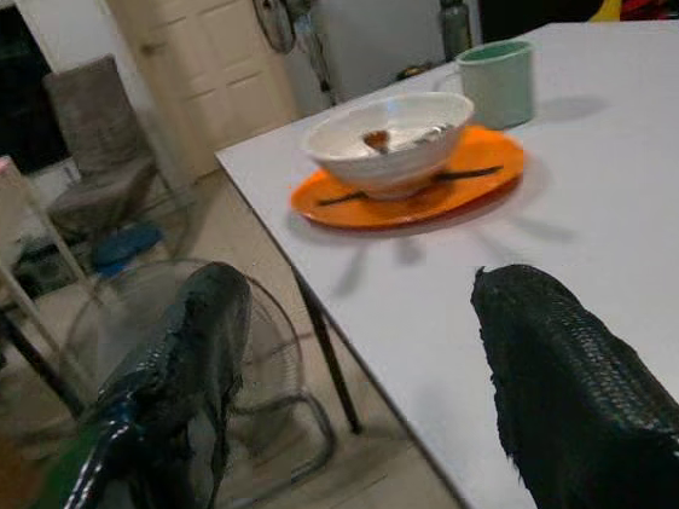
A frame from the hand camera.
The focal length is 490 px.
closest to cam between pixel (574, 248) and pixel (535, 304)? pixel (535, 304)
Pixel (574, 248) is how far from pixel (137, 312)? 85.7 centimetres
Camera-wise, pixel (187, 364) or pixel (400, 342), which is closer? pixel (187, 364)
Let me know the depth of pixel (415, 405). 26.0 centimetres
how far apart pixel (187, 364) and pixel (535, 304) 5.4 centimetres
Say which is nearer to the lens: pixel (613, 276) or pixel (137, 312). pixel (613, 276)
